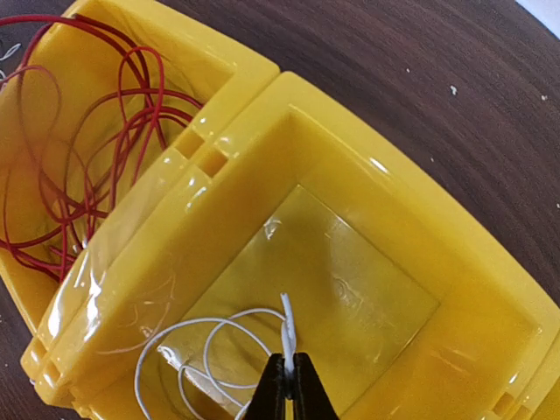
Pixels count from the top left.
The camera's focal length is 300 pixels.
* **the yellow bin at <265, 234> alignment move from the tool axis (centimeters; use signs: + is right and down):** (-1.1, -1.6)
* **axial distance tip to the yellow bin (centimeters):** 6.8
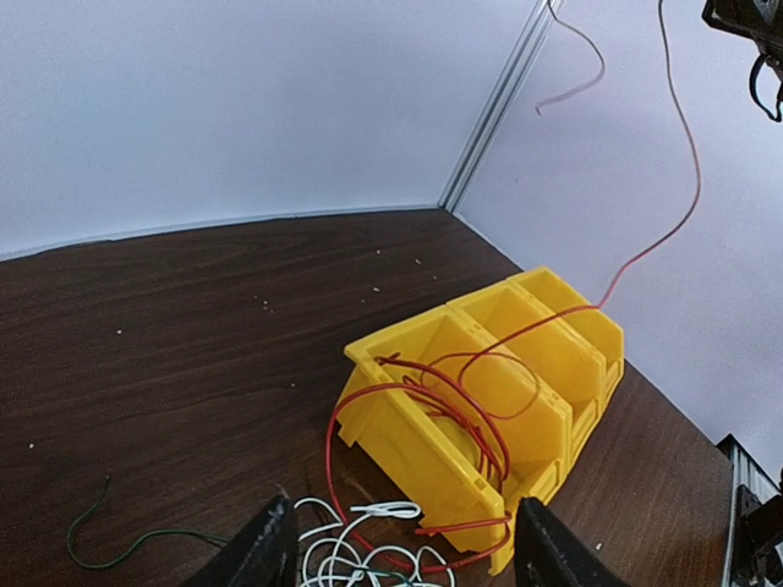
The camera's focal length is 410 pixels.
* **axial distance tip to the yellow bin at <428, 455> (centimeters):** 12.5
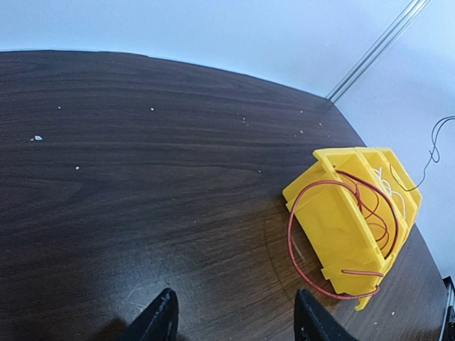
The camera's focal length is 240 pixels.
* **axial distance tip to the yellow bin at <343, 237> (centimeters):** 12.1
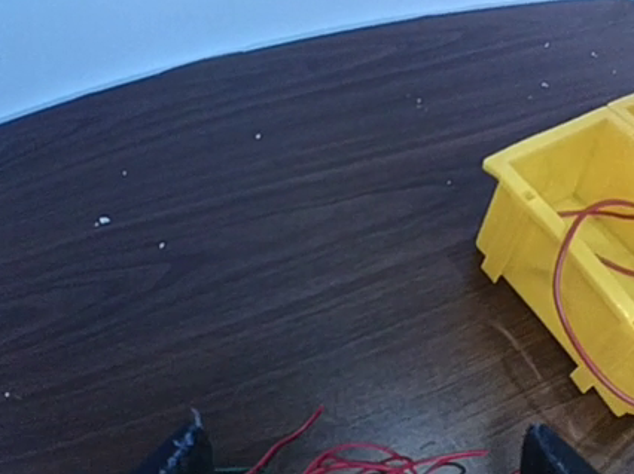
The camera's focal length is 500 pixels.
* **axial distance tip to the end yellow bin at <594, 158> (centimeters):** 24.8
